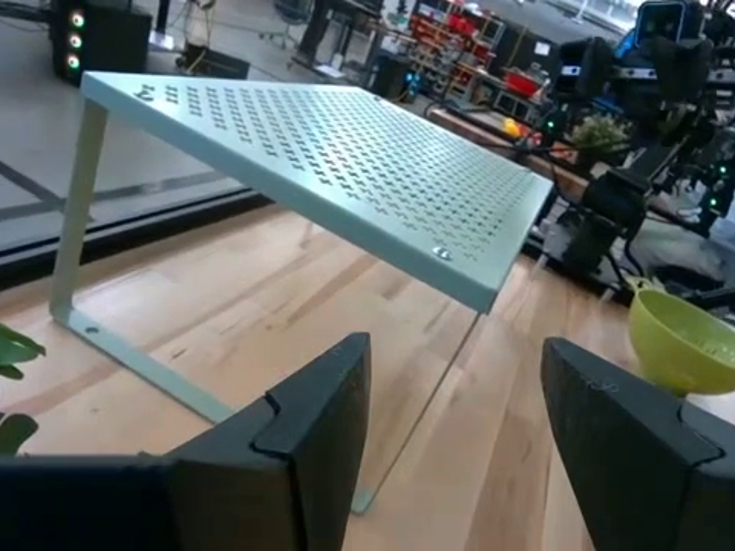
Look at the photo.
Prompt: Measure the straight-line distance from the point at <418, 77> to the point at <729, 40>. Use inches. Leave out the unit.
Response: 138.6

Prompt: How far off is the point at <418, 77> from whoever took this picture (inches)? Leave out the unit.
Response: 147.3

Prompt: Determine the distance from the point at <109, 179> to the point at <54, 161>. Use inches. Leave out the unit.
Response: 10.2

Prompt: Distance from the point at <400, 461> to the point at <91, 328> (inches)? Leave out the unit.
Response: 8.3

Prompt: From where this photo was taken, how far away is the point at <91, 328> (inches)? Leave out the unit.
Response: 12.8

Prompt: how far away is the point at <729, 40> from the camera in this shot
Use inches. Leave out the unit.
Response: 18.0

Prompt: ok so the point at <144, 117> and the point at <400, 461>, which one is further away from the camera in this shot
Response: point at <400, 461>

